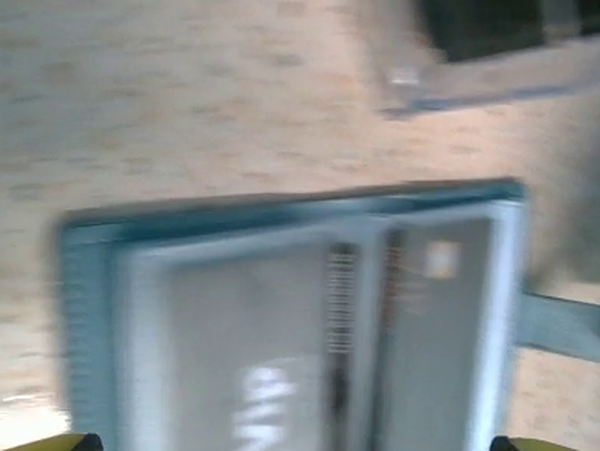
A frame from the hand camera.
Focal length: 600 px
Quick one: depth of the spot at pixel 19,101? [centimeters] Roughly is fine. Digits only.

12

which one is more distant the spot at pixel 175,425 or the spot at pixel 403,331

spot at pixel 403,331

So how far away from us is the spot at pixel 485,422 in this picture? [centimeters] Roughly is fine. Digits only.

21

